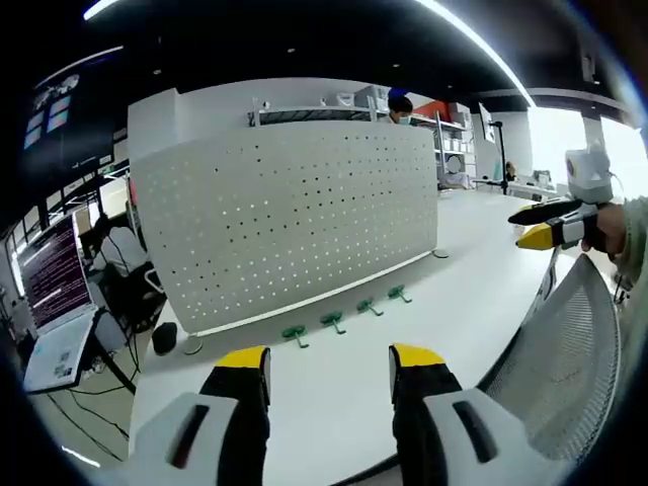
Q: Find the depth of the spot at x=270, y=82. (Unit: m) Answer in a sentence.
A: The depth of the spot at x=270, y=82 is 2.268 m.
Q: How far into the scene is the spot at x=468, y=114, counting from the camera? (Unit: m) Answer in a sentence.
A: From the lens, the spot at x=468, y=114 is about 3.352 m away.
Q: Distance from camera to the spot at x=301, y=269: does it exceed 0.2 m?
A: Yes
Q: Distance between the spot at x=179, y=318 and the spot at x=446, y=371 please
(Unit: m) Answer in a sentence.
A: Measured point to point, the spot at x=179, y=318 and the spot at x=446, y=371 are 0.453 m apart.
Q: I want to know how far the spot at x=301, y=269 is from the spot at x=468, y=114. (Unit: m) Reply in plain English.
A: Straight-line distance, the spot at x=301, y=269 to the spot at x=468, y=114: 5.307 m.
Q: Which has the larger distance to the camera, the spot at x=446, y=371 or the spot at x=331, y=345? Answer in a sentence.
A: Of the spot at x=446, y=371 and the spot at x=331, y=345, the one farther from the camera is the spot at x=331, y=345.
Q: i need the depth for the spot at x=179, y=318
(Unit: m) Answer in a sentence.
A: From the look of it, the spot at x=179, y=318 is 0.342 m from the camera.
